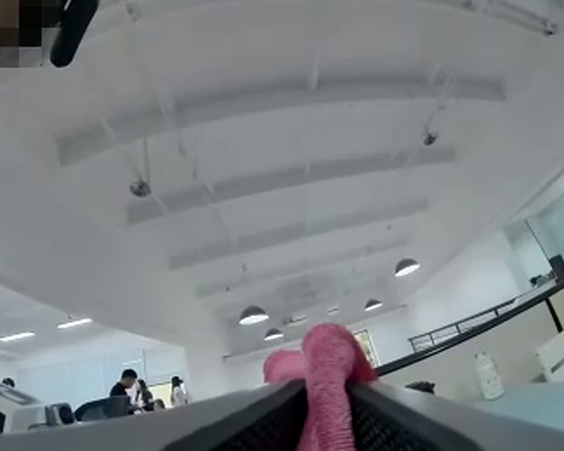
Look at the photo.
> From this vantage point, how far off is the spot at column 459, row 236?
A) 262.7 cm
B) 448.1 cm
B) 448.1 cm
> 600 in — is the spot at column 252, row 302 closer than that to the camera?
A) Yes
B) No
A) Yes
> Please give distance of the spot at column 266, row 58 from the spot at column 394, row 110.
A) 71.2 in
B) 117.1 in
A) 71.2 in
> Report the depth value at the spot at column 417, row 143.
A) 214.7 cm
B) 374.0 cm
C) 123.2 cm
B) 374.0 cm
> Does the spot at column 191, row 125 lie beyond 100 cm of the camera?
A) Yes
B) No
A) Yes
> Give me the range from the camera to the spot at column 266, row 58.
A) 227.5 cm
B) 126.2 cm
A) 227.5 cm
